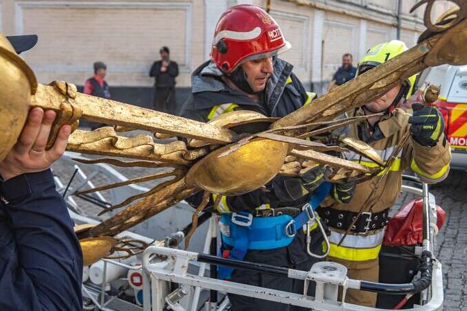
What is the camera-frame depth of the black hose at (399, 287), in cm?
197.5
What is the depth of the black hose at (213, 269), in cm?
287.3
